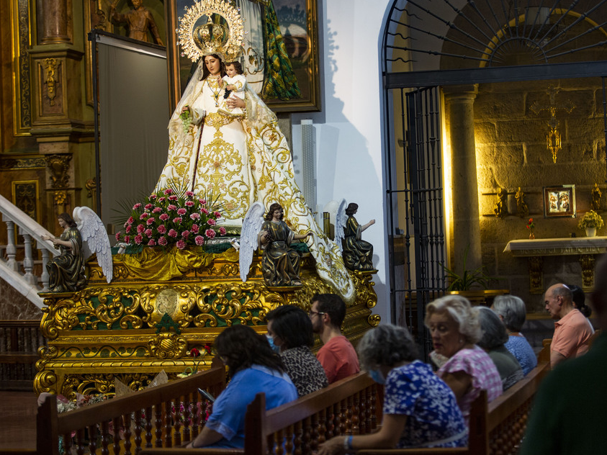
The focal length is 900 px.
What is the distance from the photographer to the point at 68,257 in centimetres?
778

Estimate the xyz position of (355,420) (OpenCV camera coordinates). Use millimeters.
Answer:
(285, 1061, 4959)

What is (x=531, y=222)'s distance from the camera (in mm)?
14030

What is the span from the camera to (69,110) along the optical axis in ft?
40.8

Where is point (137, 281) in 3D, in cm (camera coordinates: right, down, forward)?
(-143, 47, 783)

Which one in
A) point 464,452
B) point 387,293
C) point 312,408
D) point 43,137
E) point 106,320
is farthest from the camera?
point 43,137

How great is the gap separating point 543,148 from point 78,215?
8784mm

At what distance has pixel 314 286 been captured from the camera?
785 cm

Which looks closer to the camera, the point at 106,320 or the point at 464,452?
the point at 464,452

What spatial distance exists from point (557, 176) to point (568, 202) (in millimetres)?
478

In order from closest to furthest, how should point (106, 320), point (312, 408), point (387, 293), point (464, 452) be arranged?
point (464, 452), point (312, 408), point (106, 320), point (387, 293)

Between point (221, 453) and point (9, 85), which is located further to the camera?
point (9, 85)

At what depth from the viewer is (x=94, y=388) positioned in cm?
757

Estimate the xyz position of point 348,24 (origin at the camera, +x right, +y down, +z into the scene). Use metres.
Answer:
(0.49, -2.22, 9.88)

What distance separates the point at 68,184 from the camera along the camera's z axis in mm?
12500

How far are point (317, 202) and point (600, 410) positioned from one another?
7.97 metres

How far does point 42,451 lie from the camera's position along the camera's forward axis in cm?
398

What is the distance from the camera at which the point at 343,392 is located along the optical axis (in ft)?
15.1

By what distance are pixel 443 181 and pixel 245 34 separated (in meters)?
5.40

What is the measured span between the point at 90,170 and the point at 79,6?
230cm

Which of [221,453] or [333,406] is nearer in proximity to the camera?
[221,453]

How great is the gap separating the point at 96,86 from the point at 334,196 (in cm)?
275

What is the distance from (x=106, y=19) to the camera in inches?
509
